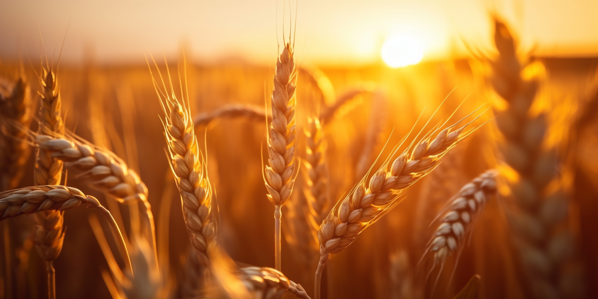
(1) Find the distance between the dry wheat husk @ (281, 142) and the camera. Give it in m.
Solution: 0.197 m.
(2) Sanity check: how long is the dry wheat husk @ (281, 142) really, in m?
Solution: 0.125 m.
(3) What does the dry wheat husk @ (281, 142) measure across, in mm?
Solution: 14 mm.
